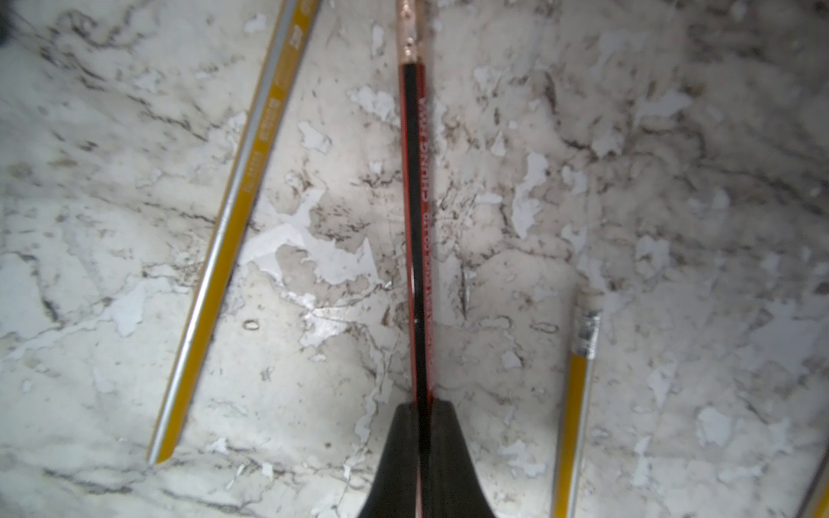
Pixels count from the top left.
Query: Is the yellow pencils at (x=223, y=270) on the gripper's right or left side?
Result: left
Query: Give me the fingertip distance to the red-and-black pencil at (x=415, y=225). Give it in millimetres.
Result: 60
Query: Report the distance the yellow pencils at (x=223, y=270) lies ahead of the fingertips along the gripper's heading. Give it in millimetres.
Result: 14
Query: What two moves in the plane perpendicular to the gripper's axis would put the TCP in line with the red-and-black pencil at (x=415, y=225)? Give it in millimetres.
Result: 1 left / 58 up
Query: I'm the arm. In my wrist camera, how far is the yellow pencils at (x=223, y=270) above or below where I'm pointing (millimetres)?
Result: 45 up
